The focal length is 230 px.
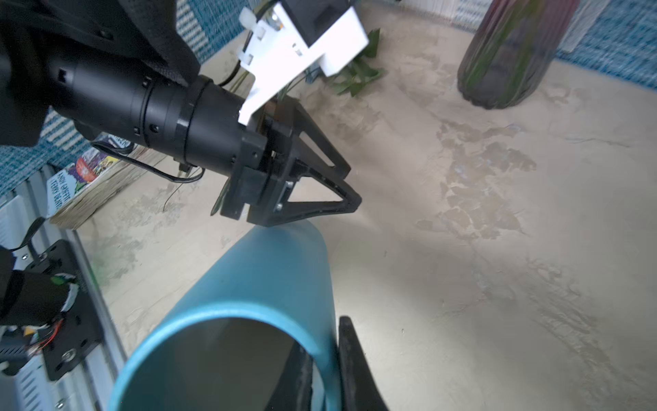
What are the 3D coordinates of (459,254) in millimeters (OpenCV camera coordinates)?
(158, 57, 272)

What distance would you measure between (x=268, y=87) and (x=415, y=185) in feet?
0.785

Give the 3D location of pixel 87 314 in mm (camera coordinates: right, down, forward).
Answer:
(-331, 146, 321)

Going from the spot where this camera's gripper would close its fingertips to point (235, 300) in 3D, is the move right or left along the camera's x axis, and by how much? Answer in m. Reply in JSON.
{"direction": "left", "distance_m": 0.027}

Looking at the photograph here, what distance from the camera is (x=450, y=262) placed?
0.270 meters

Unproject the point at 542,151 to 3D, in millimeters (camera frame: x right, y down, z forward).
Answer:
(286, -63, 303)

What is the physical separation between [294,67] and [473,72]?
1.018 feet

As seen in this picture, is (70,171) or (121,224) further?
(70,171)

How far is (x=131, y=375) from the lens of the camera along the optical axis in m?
0.071

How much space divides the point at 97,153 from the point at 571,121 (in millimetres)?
773

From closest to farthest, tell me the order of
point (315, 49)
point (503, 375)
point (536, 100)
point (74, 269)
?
1. point (315, 49)
2. point (503, 375)
3. point (536, 100)
4. point (74, 269)

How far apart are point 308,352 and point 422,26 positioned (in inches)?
21.77

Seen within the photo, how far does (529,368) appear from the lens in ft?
0.725

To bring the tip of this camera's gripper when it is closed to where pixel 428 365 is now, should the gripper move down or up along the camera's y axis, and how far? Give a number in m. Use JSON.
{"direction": "down", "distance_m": 0.106}

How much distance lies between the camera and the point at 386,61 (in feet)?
1.389

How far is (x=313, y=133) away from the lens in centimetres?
21.0

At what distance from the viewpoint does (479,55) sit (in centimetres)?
30.7

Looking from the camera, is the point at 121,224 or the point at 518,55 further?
the point at 121,224

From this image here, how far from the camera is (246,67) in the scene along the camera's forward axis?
0.148 m

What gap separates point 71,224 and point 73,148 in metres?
0.226

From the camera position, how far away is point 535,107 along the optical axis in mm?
331

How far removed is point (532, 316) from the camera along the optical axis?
0.775 feet

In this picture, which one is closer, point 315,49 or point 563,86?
point 315,49

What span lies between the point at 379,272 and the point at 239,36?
23.20 inches

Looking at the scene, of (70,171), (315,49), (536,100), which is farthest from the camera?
(70,171)

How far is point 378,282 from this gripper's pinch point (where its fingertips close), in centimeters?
19.7

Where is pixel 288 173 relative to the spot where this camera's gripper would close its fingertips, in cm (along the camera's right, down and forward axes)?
(-2.2, -6.8, 5.4)
